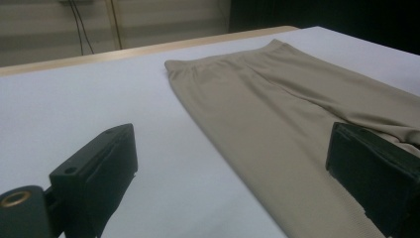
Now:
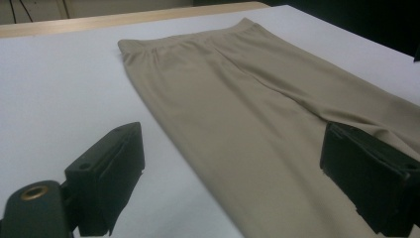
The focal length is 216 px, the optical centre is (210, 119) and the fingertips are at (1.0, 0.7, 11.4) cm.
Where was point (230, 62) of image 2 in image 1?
[259, 76]
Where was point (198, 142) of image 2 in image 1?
[230, 140]
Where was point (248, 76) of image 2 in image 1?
[276, 87]
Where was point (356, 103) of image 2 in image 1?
[387, 108]
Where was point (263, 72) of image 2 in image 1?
[291, 84]
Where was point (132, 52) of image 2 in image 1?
[176, 70]
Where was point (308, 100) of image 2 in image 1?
[335, 106]
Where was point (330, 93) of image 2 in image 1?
[359, 100]
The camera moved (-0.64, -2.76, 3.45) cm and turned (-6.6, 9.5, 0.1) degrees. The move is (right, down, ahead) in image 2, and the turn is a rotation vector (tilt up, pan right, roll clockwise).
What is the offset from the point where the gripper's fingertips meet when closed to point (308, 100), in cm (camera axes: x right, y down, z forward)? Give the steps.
Match in image 1: (335, 106)
Lens distortion: small
Corrected for the turn = (335, 106) rotated by (6.6, -9.5, -0.1) degrees = (292, 82)
Parallax in y = 82 - 100 = -18 px
Pixels from centre = 82 - 119 = -37 px
Depth = (focal length * move down - pixels from centre * move ahead) / parallax = (216 * (-2.76) - (-37) * 3.45) / (-18) = (-596.16 - (-127.65)) / (-18) = -468.51 / (-18) = 26.0 cm
Right of the camera = (x - centre x) * depth / focal length = (308 - 210) * 26.0 / 216 = 11.8 cm
Down from the camera = (y - centre y) * depth / focal length = (100 - 119) * 26.0 / 216 = -2.3 cm
From the fingertips = (right, down, depth) - fingertips = (11.8, -2.3, 26.0) - (1.0, 0.7, 11.4) = (10.8, -3.0, 14.6) cm
Between the fingers? no
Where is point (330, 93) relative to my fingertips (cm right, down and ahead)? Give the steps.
Match in image 1: (359, 100)
Lens distortion: small
Corrected for the turn = (359, 100) rotated by (6.6, -9.5, -0.1) degrees = (313, 77)
Parallax in x = 313 - 330 = -17 px
Pixels from centre = 313 - 210 = 103 px
Depth = (focal length * move right - pixels from centre * move ahead) / parallax = (216 * (-0.64) - 103 * 3.45) / (-17) = (-138.24 - 355.35) / (-17) = -493.59 / (-17) = 29.0 cm
Right of the camera: about 16.3 cm
Down from the camera: about -3.4 cm
From the fingertips = (right, down, depth) - fingertips = (16.3, -3.4, 29.0) - (1.0, 0.7, 11.4) = (15.3, -4.1, 17.6) cm
Between the fingers? no
